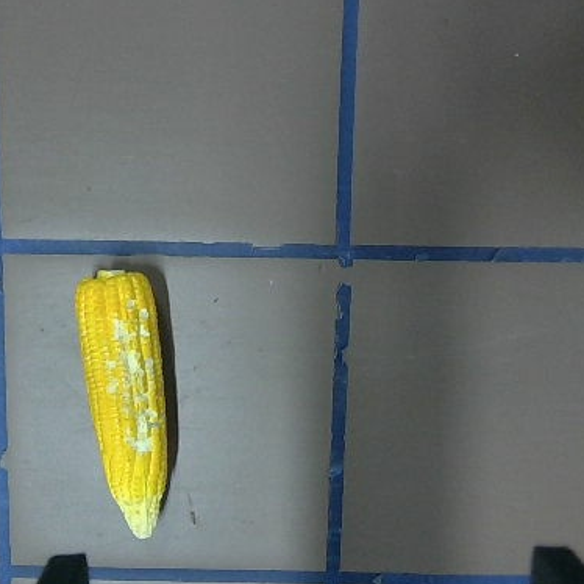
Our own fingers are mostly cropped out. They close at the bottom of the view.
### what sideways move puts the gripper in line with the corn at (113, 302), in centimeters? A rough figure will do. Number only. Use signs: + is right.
-10

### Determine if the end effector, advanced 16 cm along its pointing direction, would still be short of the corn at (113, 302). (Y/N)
Y

